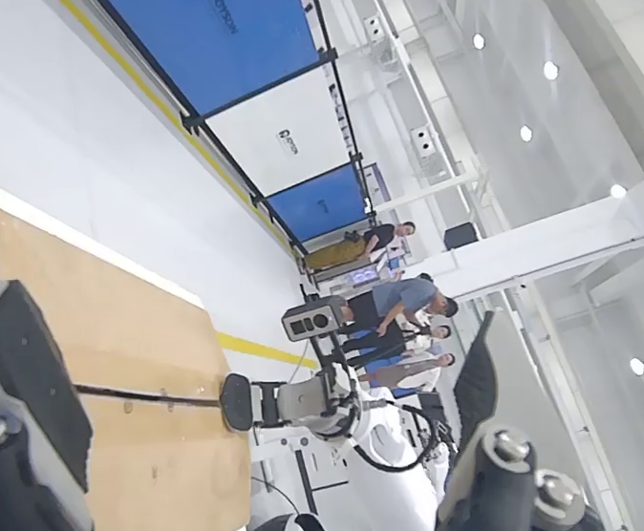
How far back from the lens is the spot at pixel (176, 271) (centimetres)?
234.1
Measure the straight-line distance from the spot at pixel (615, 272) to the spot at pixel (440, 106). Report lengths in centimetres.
327.5
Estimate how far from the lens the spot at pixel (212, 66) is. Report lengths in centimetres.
289.3
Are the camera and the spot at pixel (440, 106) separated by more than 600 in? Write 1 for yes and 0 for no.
0
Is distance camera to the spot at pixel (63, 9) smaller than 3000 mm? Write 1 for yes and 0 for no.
1
